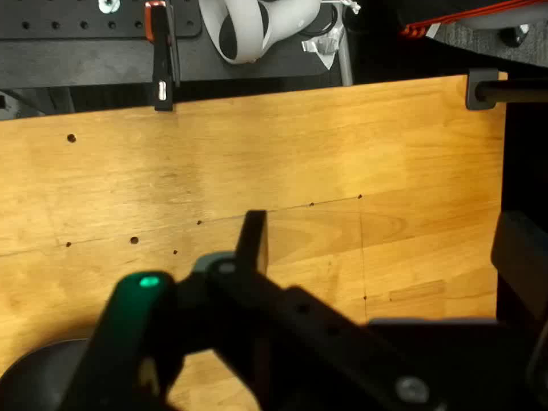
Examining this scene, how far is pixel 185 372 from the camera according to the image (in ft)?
1.836

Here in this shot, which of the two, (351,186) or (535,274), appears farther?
(351,186)

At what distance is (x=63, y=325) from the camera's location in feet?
1.699

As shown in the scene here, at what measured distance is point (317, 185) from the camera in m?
0.543

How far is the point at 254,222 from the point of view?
0.477 ft

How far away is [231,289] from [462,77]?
0.555 meters

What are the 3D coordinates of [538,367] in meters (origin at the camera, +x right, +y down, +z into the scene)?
(0.045, 0.028, 0.068)

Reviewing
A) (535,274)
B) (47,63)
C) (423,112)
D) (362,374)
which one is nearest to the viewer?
(362,374)

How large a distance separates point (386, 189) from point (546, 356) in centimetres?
50.4

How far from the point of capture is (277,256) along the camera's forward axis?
21.55 inches

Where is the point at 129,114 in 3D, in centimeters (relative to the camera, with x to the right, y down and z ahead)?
(-16.2, -10.3, 49.0)

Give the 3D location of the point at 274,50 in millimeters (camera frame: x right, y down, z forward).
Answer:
(2, -192, 520)

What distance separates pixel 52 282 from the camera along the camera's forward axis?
0.506m

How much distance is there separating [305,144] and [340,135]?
4.9 centimetres

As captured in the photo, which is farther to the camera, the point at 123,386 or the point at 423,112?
the point at 423,112

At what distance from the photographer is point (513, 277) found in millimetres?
140

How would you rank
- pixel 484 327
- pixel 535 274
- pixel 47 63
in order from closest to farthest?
pixel 484 327
pixel 535 274
pixel 47 63

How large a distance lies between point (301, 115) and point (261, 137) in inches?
2.27

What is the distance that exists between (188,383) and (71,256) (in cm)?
22.1

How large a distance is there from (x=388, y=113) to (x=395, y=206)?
12.7 centimetres

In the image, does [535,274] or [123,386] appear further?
[535,274]

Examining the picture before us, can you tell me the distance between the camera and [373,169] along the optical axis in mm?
553

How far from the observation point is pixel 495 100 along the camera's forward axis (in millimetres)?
532
